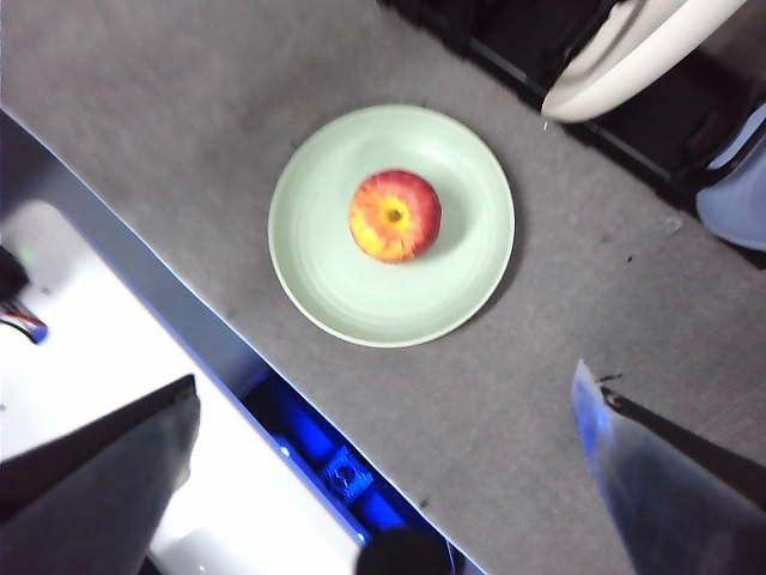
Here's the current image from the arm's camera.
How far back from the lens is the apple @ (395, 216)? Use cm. about 39.2 cm
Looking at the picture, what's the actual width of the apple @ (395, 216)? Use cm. about 6.5 cm
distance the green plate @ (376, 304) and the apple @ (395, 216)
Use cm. about 8.2 cm
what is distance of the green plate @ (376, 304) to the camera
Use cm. about 43.8 cm
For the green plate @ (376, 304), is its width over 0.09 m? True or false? true
